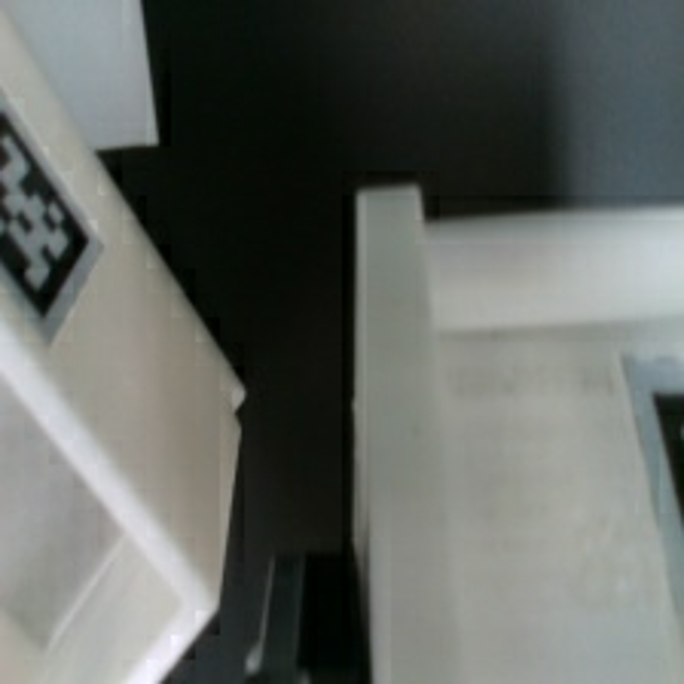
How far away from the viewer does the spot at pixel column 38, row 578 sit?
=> 0.14 m.
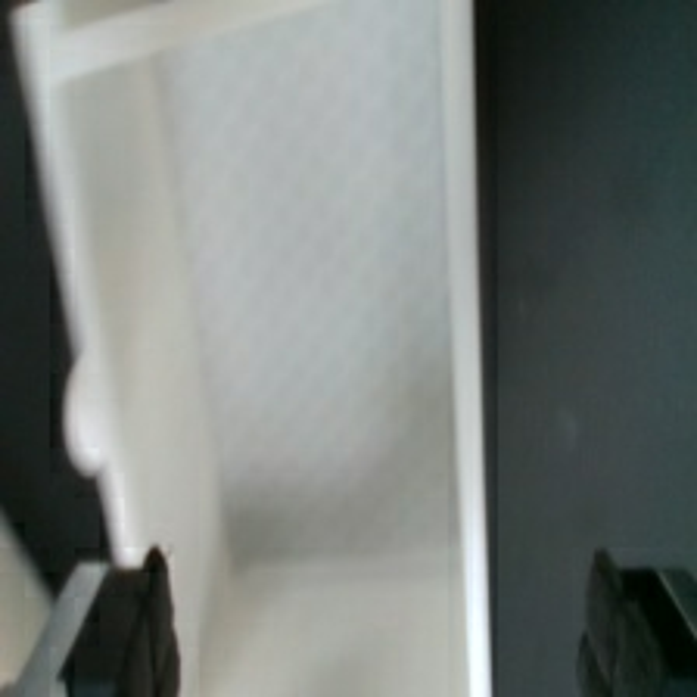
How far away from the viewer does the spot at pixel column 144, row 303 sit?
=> 0.12 m.
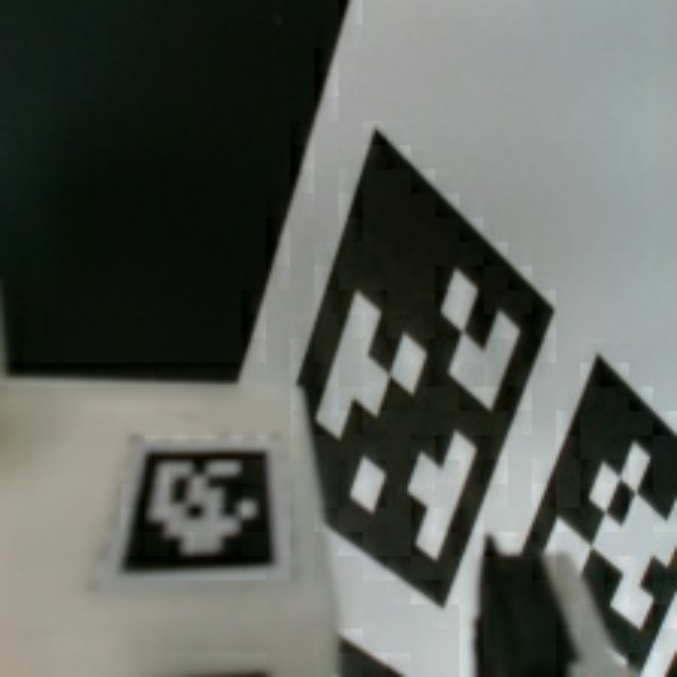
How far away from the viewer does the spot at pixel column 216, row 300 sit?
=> 0.09 m.
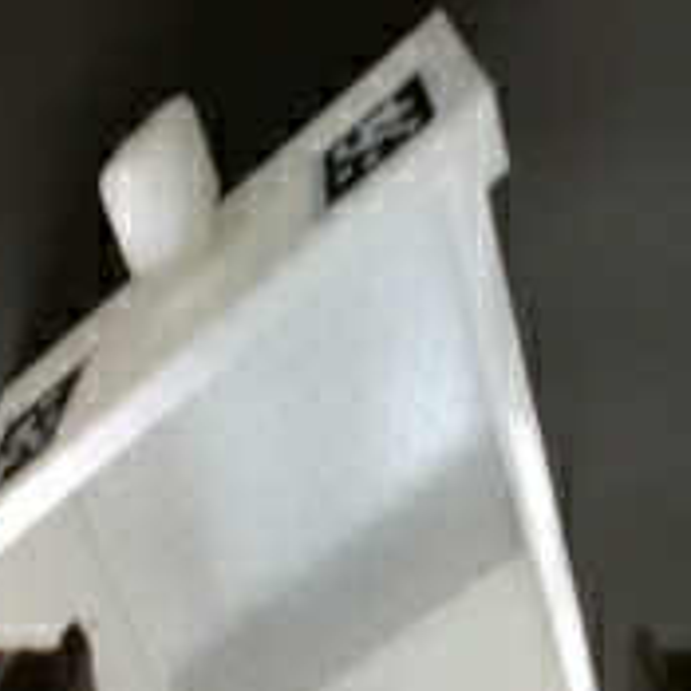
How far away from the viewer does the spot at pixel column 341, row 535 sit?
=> 0.16 m.
